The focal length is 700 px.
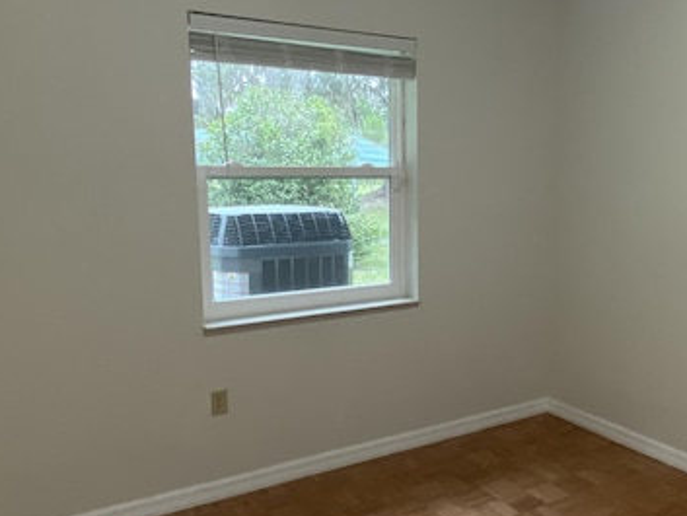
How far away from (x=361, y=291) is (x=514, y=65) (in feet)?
4.37

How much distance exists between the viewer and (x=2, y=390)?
254cm

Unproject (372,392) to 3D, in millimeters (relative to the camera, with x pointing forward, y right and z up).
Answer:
(3210, 141, -612)

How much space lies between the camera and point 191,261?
278 cm

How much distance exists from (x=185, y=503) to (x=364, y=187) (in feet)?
4.97

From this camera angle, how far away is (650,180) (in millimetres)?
3051

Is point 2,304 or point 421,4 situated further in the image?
point 421,4

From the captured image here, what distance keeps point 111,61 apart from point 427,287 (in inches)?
63.7

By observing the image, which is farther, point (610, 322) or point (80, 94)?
point (610, 322)

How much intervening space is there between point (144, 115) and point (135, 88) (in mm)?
98

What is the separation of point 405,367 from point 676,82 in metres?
1.74

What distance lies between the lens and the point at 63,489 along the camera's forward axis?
2.66 m

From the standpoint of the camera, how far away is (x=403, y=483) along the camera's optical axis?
2.99 meters

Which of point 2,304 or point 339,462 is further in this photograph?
point 339,462

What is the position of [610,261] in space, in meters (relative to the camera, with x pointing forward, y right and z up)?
(3.30, 1.30, -0.02)

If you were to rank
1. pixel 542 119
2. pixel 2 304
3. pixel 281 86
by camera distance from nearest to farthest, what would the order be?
pixel 2 304 → pixel 281 86 → pixel 542 119

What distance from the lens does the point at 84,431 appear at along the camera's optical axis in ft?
8.77

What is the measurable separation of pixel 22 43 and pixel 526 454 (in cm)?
261

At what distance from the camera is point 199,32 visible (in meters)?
2.69

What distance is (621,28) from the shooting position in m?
3.13

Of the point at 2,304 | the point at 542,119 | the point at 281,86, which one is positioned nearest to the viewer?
the point at 2,304

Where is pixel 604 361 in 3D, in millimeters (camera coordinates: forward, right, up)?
(3383, 1302, -514)

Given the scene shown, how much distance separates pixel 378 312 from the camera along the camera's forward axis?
319cm
